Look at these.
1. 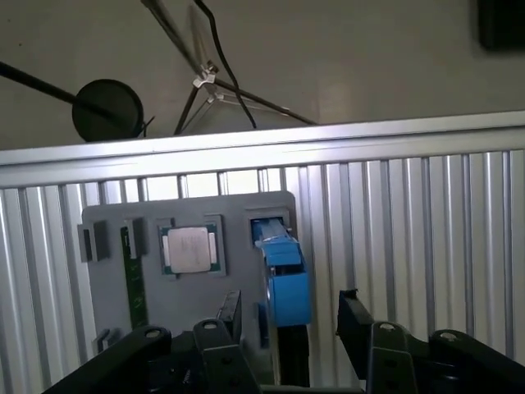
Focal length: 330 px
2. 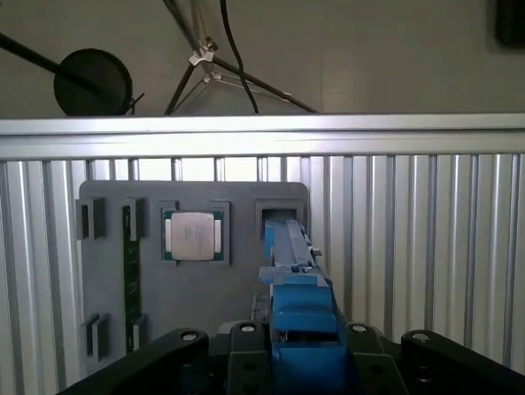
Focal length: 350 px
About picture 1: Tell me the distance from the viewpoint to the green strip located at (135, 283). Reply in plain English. Somewhere near 302 mm.
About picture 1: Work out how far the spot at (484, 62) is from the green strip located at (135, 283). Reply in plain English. 1330 mm or so.
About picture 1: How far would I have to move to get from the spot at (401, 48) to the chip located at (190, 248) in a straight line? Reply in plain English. Approximately 1143 mm.
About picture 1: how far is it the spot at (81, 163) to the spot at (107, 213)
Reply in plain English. About 55 mm.
